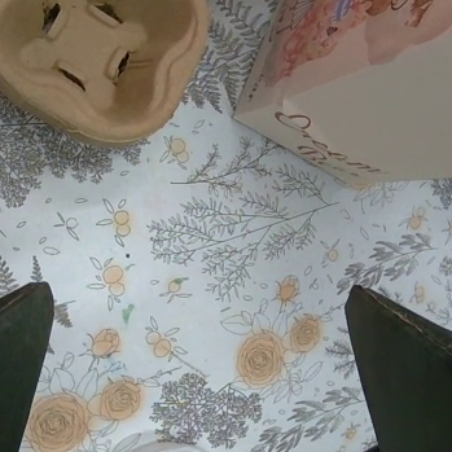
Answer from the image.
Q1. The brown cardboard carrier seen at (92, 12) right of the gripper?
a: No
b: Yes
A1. a

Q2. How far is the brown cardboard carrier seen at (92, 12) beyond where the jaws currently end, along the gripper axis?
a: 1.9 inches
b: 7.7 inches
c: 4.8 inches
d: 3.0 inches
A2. b

